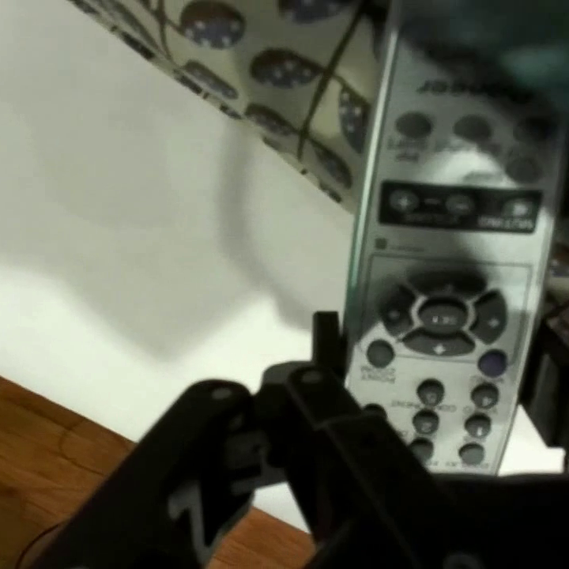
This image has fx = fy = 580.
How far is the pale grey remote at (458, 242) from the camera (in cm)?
13.4
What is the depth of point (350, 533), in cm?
8.4
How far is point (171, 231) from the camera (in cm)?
29.3
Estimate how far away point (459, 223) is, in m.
0.132
